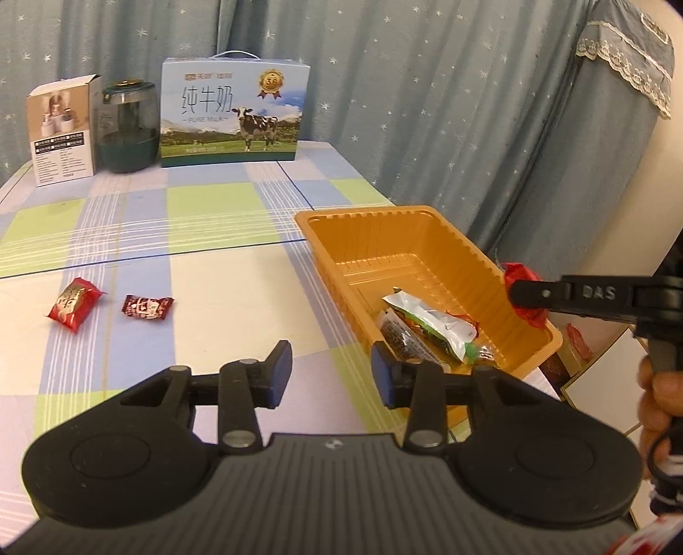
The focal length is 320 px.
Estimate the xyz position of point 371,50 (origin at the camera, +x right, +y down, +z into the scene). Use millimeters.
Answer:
(101, -578, 692)

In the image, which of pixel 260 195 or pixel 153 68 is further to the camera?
pixel 153 68

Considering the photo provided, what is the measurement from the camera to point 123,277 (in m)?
0.306

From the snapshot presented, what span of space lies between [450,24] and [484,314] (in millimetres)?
899

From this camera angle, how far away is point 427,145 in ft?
3.418

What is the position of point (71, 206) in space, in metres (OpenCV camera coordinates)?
(-0.414, -0.100, 0.372)

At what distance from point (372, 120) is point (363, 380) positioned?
0.777 m

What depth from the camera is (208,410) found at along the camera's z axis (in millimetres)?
225

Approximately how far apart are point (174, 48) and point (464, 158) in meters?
0.985

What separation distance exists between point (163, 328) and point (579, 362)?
149.8 cm

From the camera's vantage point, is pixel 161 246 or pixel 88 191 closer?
pixel 161 246

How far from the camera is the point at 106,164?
1.480ft

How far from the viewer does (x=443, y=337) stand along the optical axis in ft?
1.007

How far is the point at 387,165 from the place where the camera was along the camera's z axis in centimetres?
99.4

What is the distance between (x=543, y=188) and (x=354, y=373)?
1.147 meters

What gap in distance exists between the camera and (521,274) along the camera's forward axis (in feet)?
0.699

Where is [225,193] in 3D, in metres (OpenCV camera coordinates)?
(-0.171, -0.123, 0.480)

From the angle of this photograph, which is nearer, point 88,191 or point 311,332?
point 311,332

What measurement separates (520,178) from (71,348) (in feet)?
4.884

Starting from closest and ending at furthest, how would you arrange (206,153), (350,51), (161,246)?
(161,246), (206,153), (350,51)

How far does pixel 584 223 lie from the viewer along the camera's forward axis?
3.037ft

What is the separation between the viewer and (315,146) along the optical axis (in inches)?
28.57

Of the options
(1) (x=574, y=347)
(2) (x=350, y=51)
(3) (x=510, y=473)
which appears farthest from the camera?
(1) (x=574, y=347)
